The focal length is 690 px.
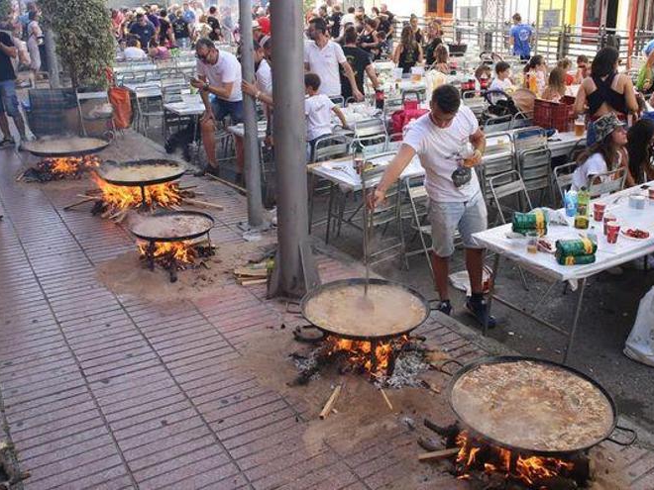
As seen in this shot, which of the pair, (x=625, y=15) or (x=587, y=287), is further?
(x=625, y=15)

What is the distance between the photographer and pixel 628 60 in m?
15.7

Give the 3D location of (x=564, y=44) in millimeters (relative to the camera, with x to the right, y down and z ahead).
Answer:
(6921, -5870, 19814)

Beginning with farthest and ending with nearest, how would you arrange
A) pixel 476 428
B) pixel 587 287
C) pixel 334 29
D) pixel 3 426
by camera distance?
pixel 334 29, pixel 587 287, pixel 3 426, pixel 476 428

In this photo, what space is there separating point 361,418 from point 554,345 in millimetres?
2044

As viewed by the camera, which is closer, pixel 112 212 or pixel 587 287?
pixel 587 287

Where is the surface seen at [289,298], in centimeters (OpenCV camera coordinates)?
(-31, 45, 591)

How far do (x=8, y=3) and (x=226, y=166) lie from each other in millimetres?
13544

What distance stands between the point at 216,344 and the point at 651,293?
329cm

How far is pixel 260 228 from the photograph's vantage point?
7.56 metres

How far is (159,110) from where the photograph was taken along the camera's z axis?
1491cm

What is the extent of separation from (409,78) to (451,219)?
7840 mm

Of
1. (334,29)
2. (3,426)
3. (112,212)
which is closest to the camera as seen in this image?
(3,426)

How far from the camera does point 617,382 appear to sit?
4918mm

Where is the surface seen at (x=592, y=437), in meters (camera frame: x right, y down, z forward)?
(1.28, 0.93, 3.27)

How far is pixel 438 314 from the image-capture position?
558 cm

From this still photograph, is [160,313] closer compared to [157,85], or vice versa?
[160,313]

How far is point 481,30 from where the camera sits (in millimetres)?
22125

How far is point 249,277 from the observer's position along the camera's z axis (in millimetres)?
6301

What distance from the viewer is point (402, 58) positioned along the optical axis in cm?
1372

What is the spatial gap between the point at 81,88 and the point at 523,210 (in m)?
7.91

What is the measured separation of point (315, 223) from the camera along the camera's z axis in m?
8.26

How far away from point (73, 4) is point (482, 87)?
6.73 m
